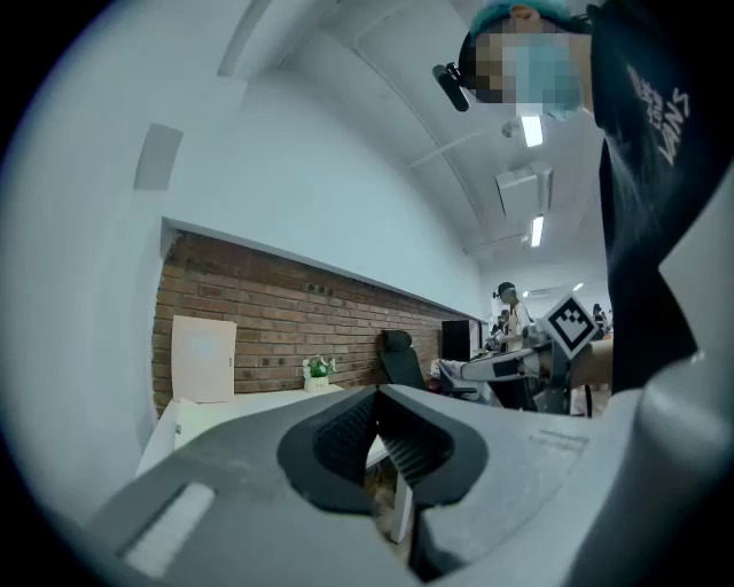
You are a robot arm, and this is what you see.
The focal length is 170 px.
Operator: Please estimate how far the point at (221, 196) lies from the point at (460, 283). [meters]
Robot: around 2.798 meters
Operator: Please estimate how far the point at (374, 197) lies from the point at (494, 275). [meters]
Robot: around 3.881 meters
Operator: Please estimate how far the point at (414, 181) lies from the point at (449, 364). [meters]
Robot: around 2.057 meters
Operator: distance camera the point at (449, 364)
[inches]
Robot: around 64.2 inches
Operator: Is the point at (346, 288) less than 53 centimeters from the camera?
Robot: no
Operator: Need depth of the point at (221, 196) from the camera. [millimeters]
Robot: around 502 millimeters
